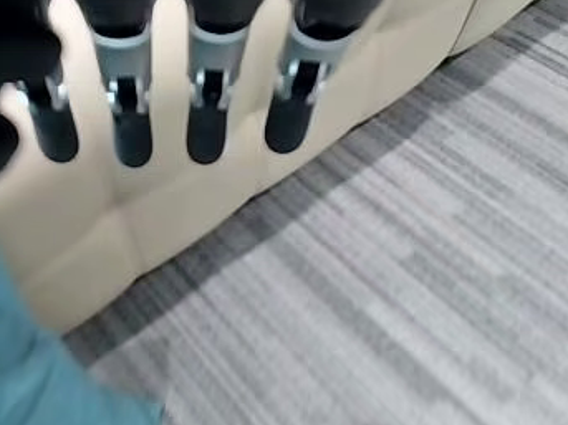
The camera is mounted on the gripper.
distance from camera to the point at [287, 209]: 0.794 meters
closer one (the point at [282, 182], the point at [93, 343]): the point at [93, 343]
distance camera to the point at [361, 392]: 0.656 meters
range the point at [287, 209] to the point at [93, 343]: 0.340 meters
